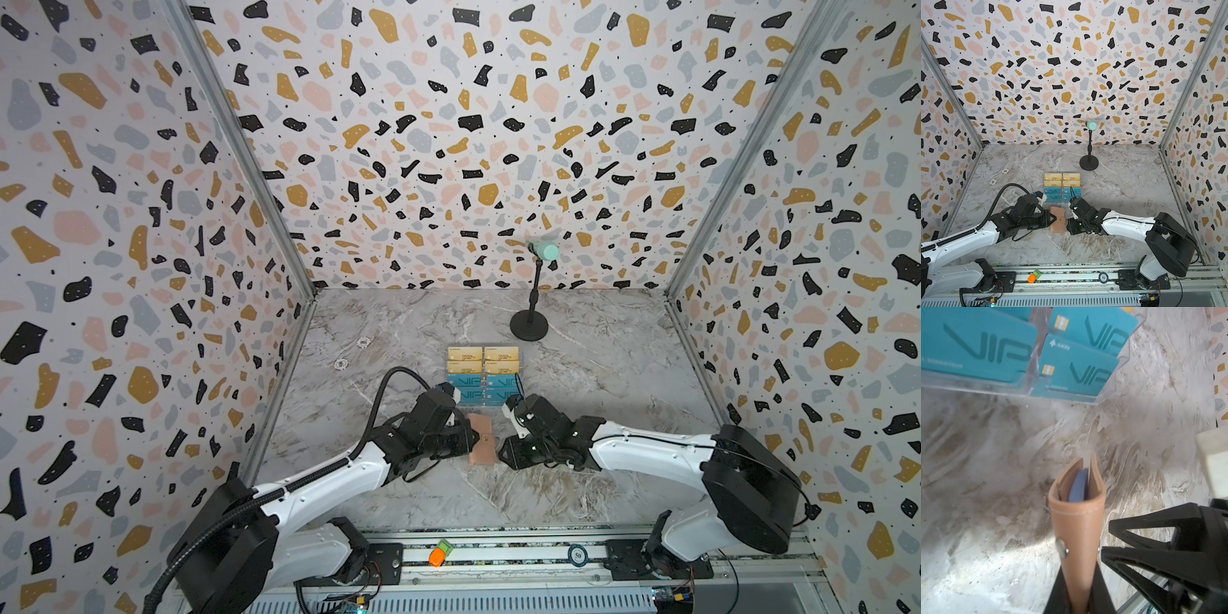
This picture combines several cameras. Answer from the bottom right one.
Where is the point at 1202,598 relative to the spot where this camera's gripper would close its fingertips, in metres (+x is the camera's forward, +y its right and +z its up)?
(0.007, 0.076, -0.022)

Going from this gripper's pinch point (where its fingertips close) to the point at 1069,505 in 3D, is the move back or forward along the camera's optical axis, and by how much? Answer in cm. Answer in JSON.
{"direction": "back", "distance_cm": 3.5}

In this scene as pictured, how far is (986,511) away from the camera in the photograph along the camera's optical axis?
150 millimetres

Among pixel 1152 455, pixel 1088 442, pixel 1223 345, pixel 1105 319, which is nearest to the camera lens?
pixel 1105 319

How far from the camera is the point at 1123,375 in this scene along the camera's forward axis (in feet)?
0.869

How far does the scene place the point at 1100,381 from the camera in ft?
0.648

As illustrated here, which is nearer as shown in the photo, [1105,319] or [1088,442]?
[1105,319]

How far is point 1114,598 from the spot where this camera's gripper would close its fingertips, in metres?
0.202

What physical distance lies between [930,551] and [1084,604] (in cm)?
12.7

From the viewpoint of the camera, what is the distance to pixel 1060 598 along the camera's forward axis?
0.064 metres

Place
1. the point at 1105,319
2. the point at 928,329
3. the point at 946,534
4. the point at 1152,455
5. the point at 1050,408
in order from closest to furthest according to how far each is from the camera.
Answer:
the point at 928,329 → the point at 946,534 → the point at 1105,319 → the point at 1050,408 → the point at 1152,455

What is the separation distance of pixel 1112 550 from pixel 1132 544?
3.9 cm

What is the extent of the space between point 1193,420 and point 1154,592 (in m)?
0.408

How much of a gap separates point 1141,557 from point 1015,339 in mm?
177

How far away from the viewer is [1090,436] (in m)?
0.221

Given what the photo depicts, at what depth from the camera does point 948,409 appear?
0.454 feet

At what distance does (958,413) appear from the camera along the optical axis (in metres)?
0.142

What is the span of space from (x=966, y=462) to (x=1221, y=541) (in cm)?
20.2

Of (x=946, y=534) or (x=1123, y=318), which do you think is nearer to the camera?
(x=946, y=534)

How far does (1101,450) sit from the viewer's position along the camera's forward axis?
0.233 meters

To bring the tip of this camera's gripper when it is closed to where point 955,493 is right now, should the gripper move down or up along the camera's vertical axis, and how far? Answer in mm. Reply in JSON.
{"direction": "up", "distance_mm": 30}

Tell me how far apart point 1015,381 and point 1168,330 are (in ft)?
1.173

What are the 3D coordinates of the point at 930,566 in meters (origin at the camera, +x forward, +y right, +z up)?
(0.127, -0.106, -0.073)

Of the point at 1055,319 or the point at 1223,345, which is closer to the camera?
the point at 1055,319

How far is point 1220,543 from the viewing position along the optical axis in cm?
11.6

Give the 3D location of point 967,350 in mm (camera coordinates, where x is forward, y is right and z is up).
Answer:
(125, -74, 71)

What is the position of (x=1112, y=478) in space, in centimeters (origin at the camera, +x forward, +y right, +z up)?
(24.3, 5.4, -2.5)
